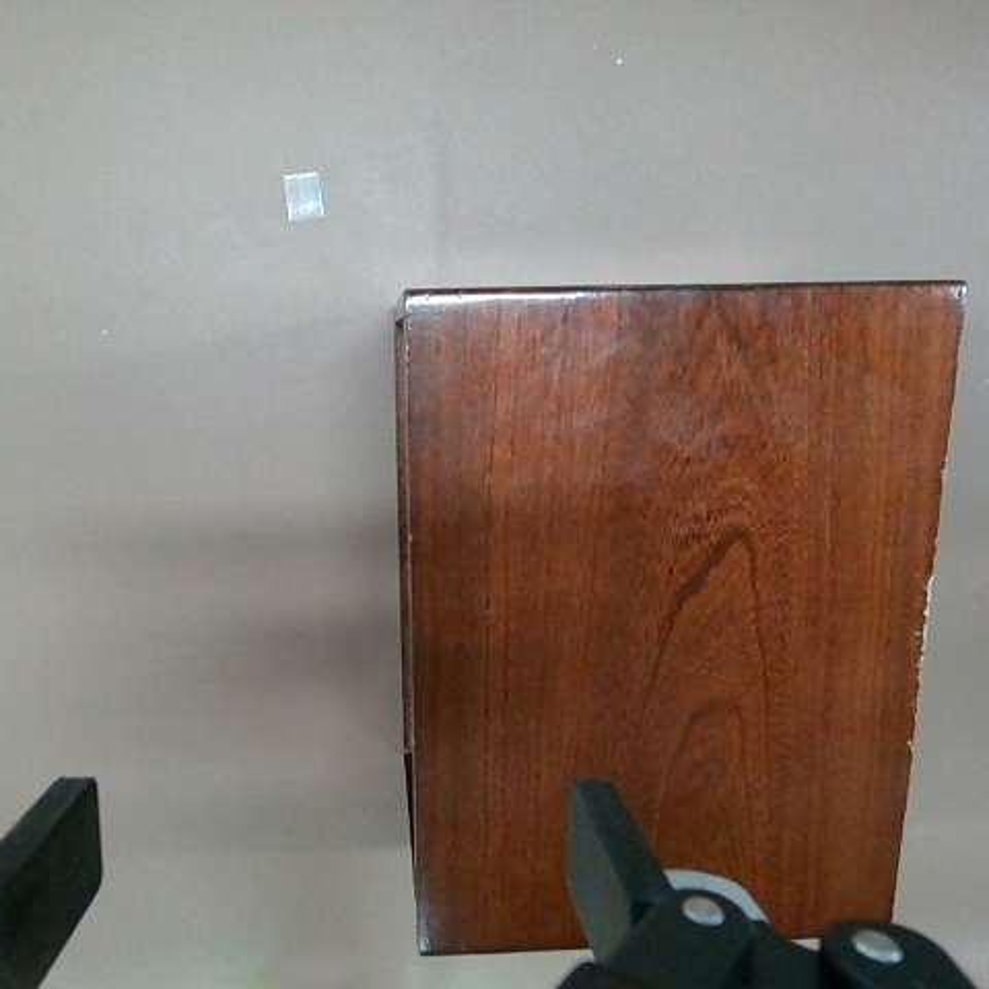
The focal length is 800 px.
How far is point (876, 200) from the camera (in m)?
0.55
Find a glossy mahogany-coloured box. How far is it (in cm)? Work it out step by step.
Pixel: (674, 489)
Edge pixels: (404, 622), (923, 613)
Size in pixels = √((923 − 404)² + (622 − 613)²) = 519 px
Actual size ≈ 25.6 cm
Depth = focal length × actual size ÷ size in pixels = 800 × 25.6 ÷ 519 = 39.5 cm
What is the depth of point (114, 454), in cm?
57.2
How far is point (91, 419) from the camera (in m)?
0.57
